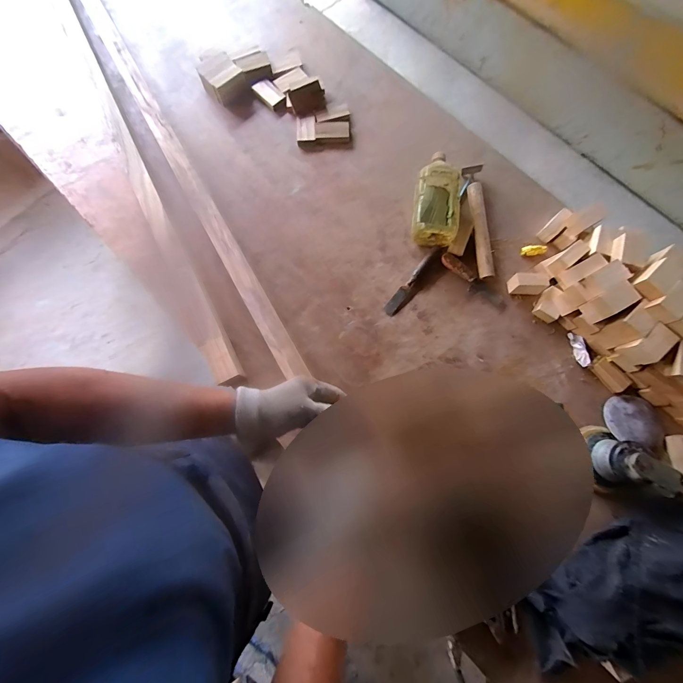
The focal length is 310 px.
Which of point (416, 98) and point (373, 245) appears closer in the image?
point (373, 245)

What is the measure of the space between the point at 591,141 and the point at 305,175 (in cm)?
153.7

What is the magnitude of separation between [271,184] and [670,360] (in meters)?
0.866

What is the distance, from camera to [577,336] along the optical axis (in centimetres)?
64.0

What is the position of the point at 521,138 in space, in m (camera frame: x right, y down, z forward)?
(0.889, -1.001, 1.548)

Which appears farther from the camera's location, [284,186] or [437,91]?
[437,91]

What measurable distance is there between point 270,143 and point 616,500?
3.410ft

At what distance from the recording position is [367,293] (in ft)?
2.225

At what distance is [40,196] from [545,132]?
2.496 metres

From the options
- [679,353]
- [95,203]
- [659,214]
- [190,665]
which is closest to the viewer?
[190,665]

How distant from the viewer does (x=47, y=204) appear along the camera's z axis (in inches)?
60.44

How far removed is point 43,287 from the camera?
1465mm

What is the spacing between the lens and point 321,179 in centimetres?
74.0

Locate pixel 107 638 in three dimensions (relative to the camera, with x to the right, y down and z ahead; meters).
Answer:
(-0.139, 0.177, 0.187)

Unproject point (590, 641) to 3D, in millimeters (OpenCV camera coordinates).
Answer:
(374, 451, 471)

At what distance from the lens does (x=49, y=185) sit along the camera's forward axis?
154.9 cm

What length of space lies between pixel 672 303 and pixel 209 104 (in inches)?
41.77

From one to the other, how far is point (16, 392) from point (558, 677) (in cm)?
87.0

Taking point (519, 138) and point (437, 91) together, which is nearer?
point (519, 138)

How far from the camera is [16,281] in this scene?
147.9cm

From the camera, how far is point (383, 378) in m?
0.633

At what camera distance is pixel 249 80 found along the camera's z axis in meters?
0.795

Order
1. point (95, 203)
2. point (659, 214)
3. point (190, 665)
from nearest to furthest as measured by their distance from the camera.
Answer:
point (190, 665)
point (95, 203)
point (659, 214)
